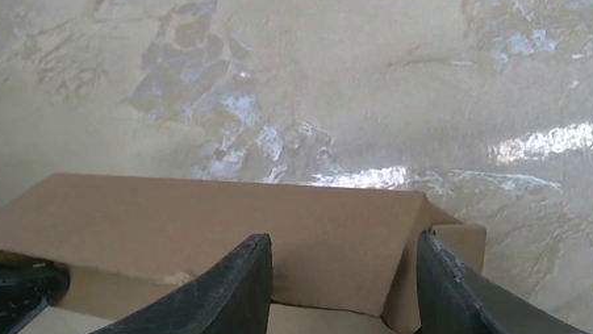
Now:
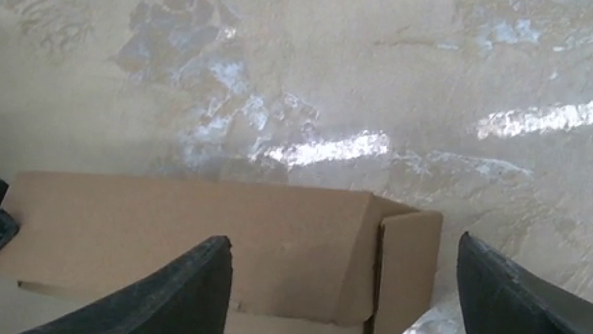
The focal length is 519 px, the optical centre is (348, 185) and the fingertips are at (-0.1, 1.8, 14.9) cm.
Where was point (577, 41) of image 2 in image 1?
out of view
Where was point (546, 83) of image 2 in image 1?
[567, 92]
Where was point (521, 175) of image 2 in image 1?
[549, 189]
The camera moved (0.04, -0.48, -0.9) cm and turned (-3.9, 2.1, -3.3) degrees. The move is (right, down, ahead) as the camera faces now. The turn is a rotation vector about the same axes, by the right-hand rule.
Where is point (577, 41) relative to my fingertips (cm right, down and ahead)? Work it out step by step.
Same point in image 1: out of view, so can't triangulate
Estimated depth ≈ 23.9 cm
Right of the camera ≈ 10.7 cm
Down from the camera ≈ -6.7 cm
Offset = (right, down, depth) - fingertips = (10.7, -6.7, 23.9) - (-0.1, 1.8, 14.9) = (10.8, -8.5, 9.0) cm
Is that point where the fingertips would close? no
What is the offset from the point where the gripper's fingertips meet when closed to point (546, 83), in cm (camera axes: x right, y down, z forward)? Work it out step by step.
Same point in image 1: (567, 92)
Lens distortion: small
With the camera's turn undone = (567, 92) rotated by (3.9, -2.1, 3.3) degrees = (554, 69)
Parallax in y = 69 - 83 = -14 px
Pixels from centre = 69 - 185 = -116 px
Depth = (focal length · move down - pixels from centre · move ahead) / parallax = (519 · (-0.48) - (-116) · (-0.9)) / (-14) = (-249.12 - 104.4) / (-14) = -353.52 / (-14) = 25.3 cm
Right of the camera = (x - centre x) · depth / focal length = (546 - 348) · 25.3 / 519 = 9.7 cm
Down from the camera = (y - centre y) · depth / focal length = (83 - 185) · 25.3 / 519 = -5.0 cm
Offset = (right, down, depth) - fingertips = (9.7, -5.0, 25.3) - (-0.1, 1.8, 14.9) = (9.8, -6.8, 10.4) cm
Is that point where the fingertips would close? no
